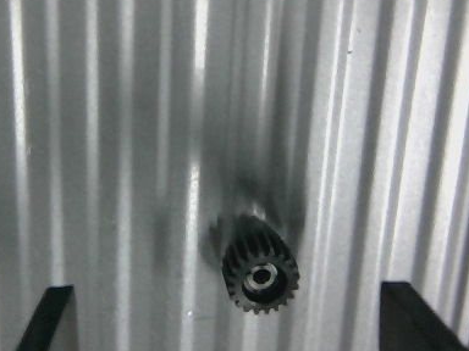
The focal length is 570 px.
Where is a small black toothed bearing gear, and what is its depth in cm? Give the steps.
Position in the image: (260, 272)
Endpoints: (260, 221), (260, 311)
Size in the image = 311 - 221 = 90 px
Actual size ~ 2.6 cm
Depth = focal length * actual size / size in the image = 570 * 2.6 / 90 = 16.5 cm
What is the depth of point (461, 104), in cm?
16.6
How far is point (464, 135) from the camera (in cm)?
16.8
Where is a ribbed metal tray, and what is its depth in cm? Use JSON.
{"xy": [84, 43], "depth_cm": 15.7}
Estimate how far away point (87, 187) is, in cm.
16.6
